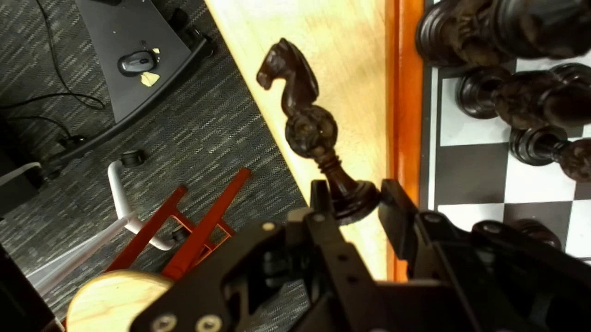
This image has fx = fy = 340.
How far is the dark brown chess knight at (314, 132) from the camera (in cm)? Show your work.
Physical size ≈ 8.6 cm
Endpoints: (269, 51), (361, 217)
Size in the image = √((361 − 269)² + (217 − 51)²) = 190 px
Distance = focal length × physical size / size in the image = 340 × 8.6 / 190 = 15.4 cm
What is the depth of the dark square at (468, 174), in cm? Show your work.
Physical size ≈ 4.2 cm
Endpoints: (435, 176), (505, 172)
Size in the image = √((505 − 435)² + (176 − 172)²) = 70 px
Distance = focal length × physical size / size in the image = 340 × 4.2 / 70 = 20.4 cm
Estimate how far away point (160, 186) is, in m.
1.381
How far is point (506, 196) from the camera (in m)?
0.219
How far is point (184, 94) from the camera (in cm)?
124.1
